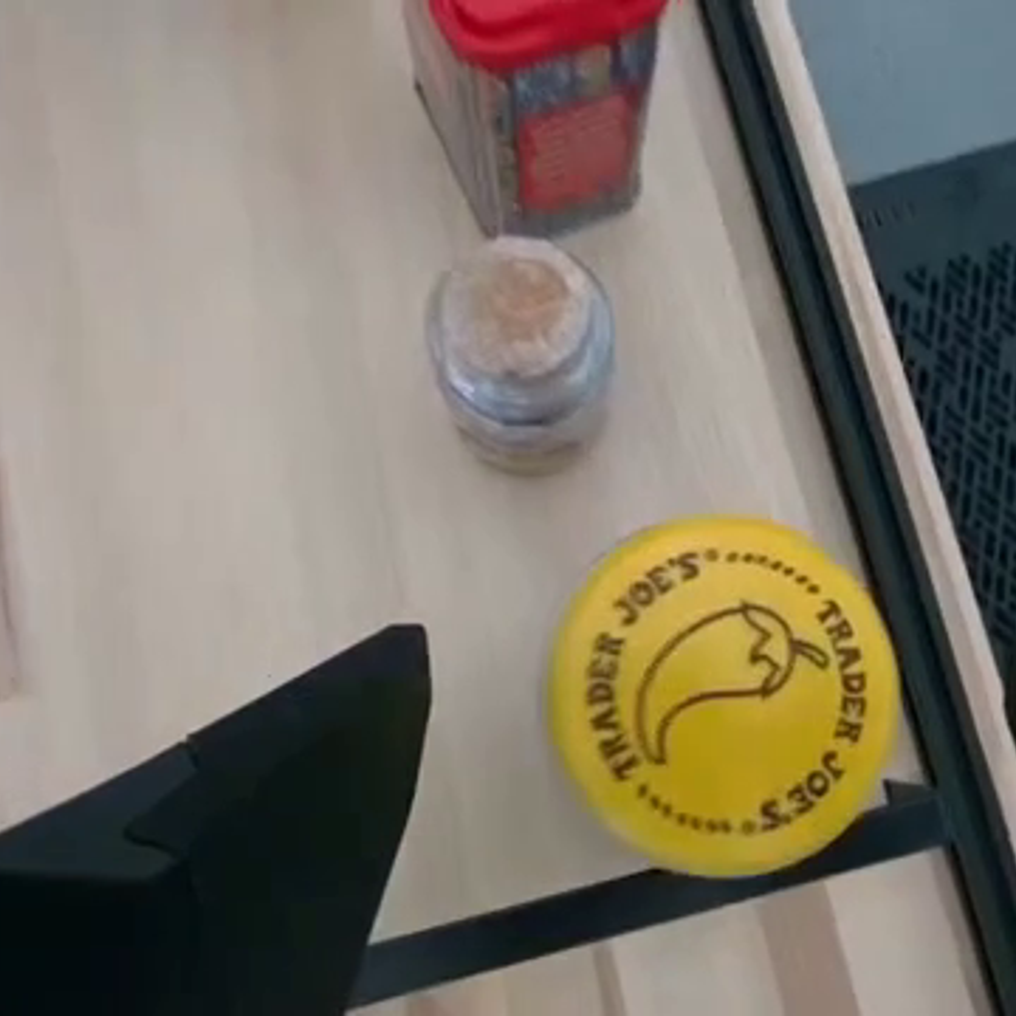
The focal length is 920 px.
Is the width of the lid at pixel [723, 661] above 8.2 centimetres? Reply YES or NO. Answer: NO.
